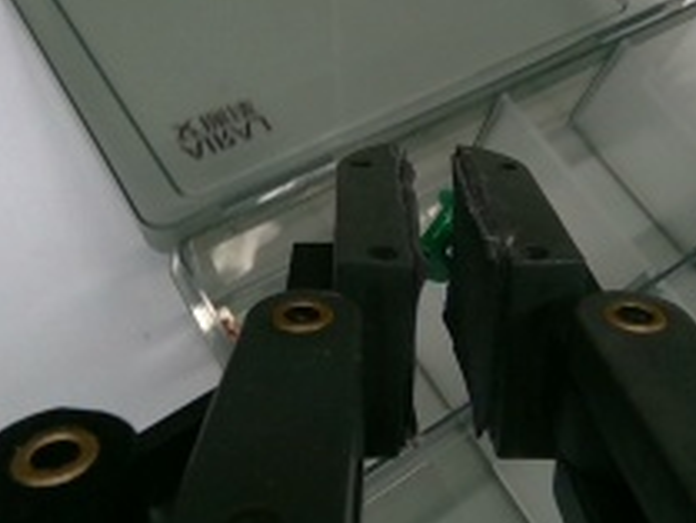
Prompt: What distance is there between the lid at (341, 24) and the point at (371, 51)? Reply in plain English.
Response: Just about 1.5 centimetres.

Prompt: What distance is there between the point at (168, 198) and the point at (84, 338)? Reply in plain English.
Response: Just about 4.5 centimetres.

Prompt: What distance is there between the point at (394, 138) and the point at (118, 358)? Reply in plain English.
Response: Just about 9.2 centimetres.

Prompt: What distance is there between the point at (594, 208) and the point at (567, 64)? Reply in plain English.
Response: Just about 5.3 centimetres.

